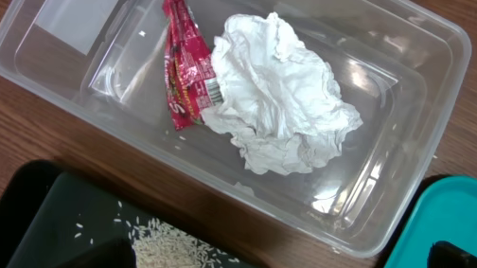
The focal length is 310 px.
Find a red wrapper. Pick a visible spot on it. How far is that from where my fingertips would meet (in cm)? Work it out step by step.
Where the fingertips would meet: at (278, 253), depth ≈ 9.5 cm
Red wrapper: at (191, 85), depth ≈ 30.0 cm
Ahead = object depth − fingertip depth = 30.0 − 9.5 = 20.5 cm
Right of the fingertips ≈ -8.7 cm
Down from the fingertips ≈ -9.1 cm
Straight-line distance = √(ahead² + right² + down²) = √(20.5² + (-8.7)² + (-9.1)²) = 24.1 cm
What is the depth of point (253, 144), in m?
0.304
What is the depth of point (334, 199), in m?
0.315
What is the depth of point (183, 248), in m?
0.307
